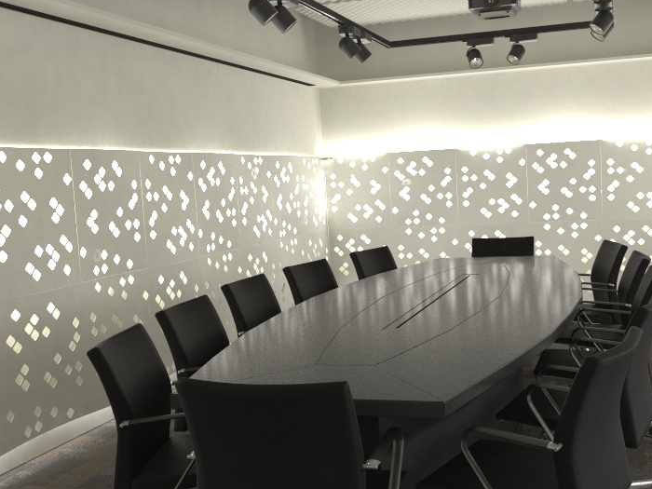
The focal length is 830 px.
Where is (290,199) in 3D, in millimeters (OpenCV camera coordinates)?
(-285, -357, 6644)

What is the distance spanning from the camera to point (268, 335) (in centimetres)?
293

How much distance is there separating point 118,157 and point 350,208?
127 inches

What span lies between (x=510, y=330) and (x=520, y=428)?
0.98m

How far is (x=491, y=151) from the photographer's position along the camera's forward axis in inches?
272

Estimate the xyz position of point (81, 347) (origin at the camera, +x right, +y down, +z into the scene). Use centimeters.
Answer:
(-119, 51, 409)

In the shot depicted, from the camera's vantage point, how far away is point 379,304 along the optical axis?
3510 mm

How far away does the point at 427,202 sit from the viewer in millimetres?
7267

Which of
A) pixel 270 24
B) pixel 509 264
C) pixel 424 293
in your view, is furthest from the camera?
pixel 270 24

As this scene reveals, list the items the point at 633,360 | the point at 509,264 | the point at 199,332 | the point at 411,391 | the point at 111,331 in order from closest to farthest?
1. the point at 411,391
2. the point at 633,360
3. the point at 199,332
4. the point at 111,331
5. the point at 509,264

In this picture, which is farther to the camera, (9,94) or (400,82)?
(400,82)

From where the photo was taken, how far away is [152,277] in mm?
4702

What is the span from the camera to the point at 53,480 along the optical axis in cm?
352

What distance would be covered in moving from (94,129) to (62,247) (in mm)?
716

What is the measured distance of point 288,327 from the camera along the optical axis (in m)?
3.08

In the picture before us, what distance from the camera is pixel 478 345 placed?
8.35 ft

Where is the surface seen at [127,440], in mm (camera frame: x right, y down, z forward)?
(-563, 555, 2368)

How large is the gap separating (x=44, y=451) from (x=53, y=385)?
0.31 metres

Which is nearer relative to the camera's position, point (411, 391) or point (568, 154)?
point (411, 391)

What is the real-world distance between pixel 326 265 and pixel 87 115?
1487 mm

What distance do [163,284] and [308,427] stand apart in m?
3.11

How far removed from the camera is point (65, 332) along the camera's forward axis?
13.1ft

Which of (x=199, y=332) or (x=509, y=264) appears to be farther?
(x=509, y=264)
